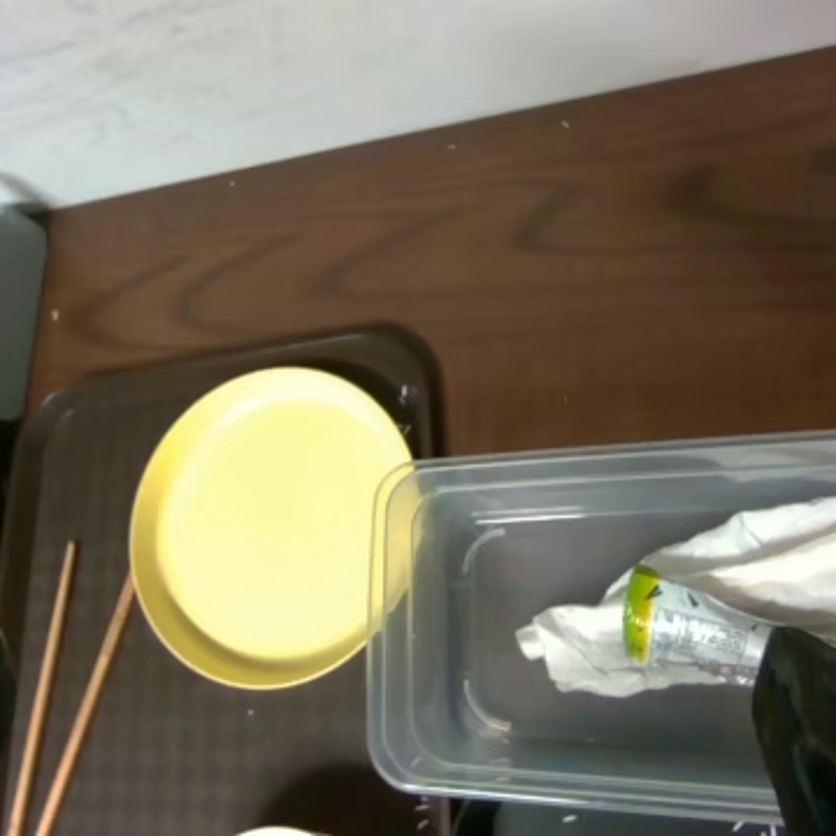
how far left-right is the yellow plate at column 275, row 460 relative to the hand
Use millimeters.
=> 63 mm left
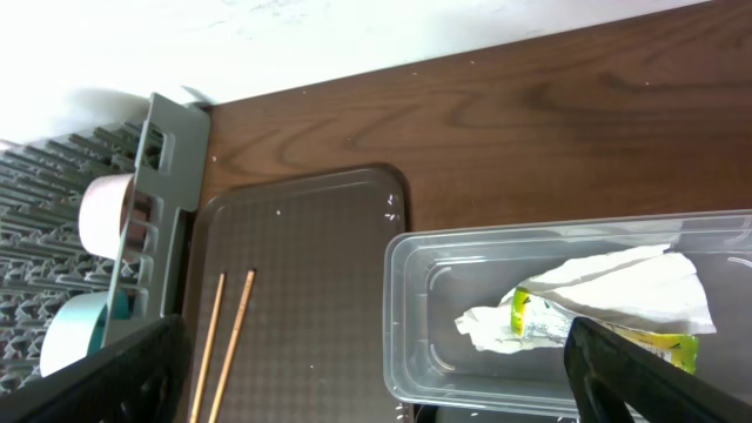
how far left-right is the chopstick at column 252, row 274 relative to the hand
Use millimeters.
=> 155 mm left
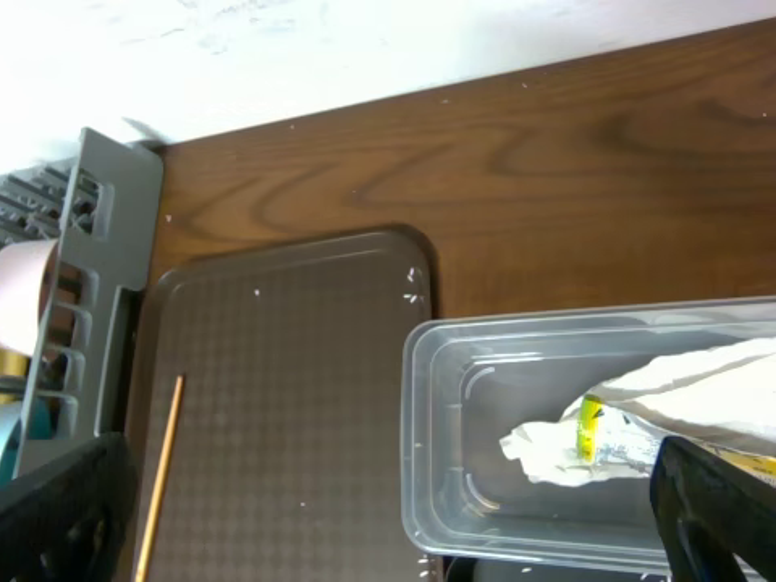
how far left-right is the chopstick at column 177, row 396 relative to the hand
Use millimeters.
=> 199 mm left
